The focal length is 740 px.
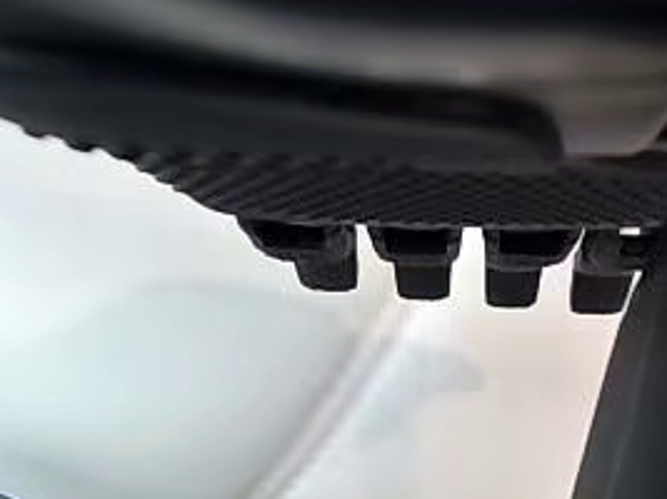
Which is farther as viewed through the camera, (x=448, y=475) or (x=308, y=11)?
(x=448, y=475)

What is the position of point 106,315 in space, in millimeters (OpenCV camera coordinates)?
(-59, 19, 215)

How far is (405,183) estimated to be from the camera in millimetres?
67

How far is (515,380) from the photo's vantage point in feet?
0.77

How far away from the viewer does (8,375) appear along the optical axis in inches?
8.60

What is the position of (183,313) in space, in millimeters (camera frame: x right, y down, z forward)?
(-40, 18, 217)

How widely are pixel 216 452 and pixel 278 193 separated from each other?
16.9cm

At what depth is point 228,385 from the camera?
0.726 feet

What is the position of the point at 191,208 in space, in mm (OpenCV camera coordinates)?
(-37, -10, 217)

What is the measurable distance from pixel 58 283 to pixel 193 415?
4.9cm

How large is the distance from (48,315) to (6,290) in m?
0.01

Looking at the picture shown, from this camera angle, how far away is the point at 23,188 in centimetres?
21.0

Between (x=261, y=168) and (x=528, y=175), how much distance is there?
0.90 inches

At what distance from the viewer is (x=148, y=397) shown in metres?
0.22

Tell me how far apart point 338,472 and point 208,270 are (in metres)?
0.07

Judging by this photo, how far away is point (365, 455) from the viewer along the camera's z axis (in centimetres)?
22.8

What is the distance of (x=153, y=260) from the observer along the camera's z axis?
0.704 ft

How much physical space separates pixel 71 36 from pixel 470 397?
19.4 cm

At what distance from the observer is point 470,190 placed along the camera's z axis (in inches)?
2.60

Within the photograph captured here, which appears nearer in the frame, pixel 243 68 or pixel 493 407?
pixel 243 68

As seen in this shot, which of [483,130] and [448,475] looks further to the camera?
[448,475]
